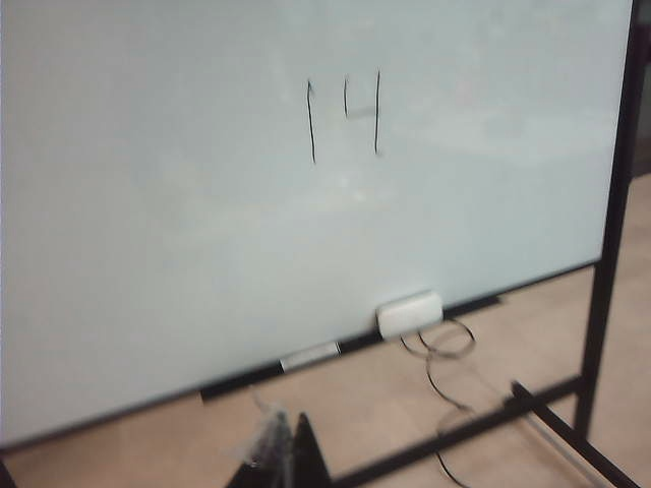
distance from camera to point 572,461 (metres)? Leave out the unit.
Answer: 1.325
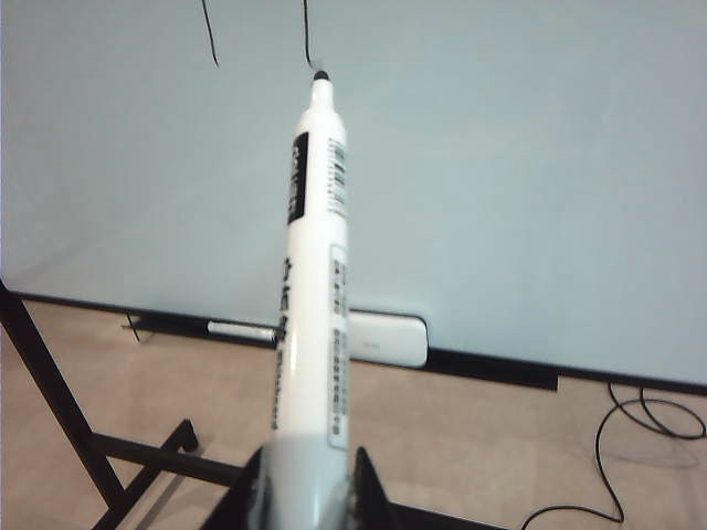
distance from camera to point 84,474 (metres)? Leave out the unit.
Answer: 1.392
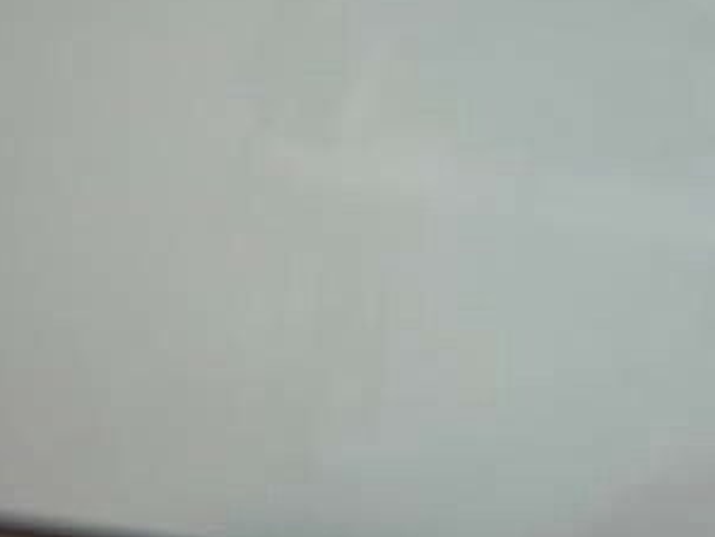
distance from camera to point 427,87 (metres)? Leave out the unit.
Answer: 0.535
